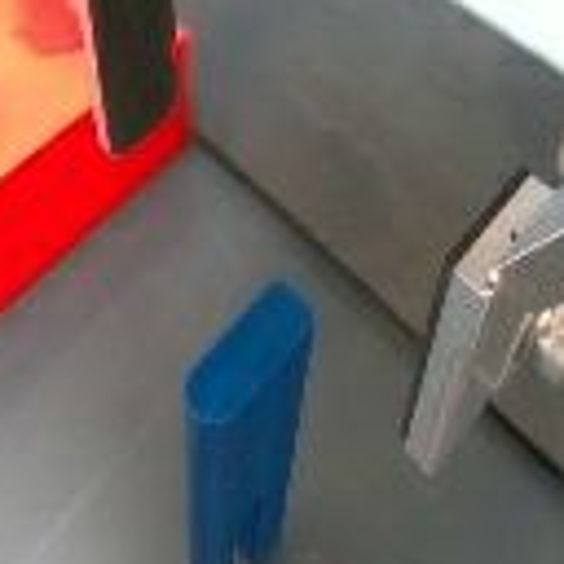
Where along the depth axis is pixel <310, 394>, counting from the camera (mm)? A rough figure will do. Reply in plain English.
289 mm.

Where along the depth axis is pixel <482, 125>, counting from the camera (mm)? A rough figure will do. Reply in plain English.
291 mm.

Where along the depth axis is pixel <315, 152>, counting from the camera (mm)? A rough figure will do. Reply in plain English.
323 mm.

Where along the depth axis is pixel <99, 328>, counting from the camera (mm)? A rough figure will do. Reply in plain English.
294 mm.

Where along the depth axis is pixel <165, 196>, counting from the camera (mm)? A rough figure will do. Reply in plain English.
338 mm.

Where along the depth axis is pixel <68, 345>, counting from the camera (mm)? A rough figure will do. Reply in plain English.
288 mm.

How far off is pixel <482, 125> from pixel <315, 152> (mm)? A rough figure will do. Reply in plain English.
Best guess: 74 mm.

Distance of pixel <359, 293> from the lens (mm)? A rough figure will do. Reply in plain English.
Estimated at 319 mm.

